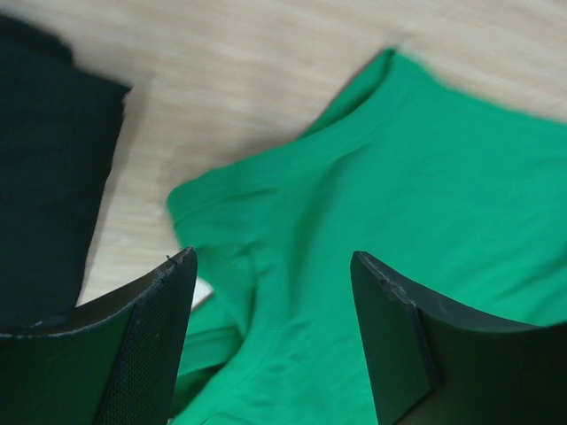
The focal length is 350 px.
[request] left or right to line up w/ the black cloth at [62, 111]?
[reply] left
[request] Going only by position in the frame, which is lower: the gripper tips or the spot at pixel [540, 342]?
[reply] the spot at pixel [540, 342]
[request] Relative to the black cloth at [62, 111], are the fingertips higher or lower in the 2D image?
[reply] lower
